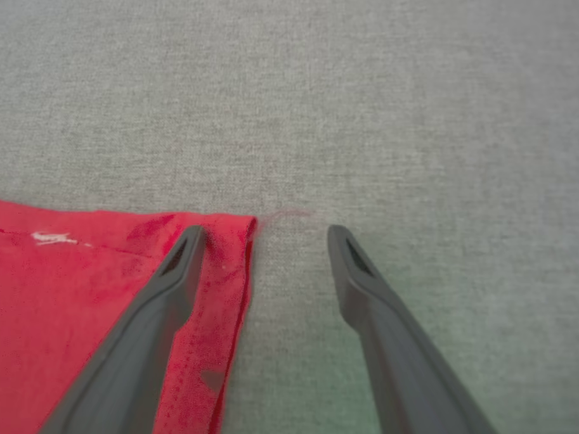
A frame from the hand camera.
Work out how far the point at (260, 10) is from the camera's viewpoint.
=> 167 mm.
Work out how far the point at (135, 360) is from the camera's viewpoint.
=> 61 mm.
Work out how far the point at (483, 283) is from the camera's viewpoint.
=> 113 mm.
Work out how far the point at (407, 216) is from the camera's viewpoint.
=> 122 mm.
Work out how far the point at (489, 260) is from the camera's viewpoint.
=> 116 mm.
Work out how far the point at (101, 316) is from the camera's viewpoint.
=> 108 mm.
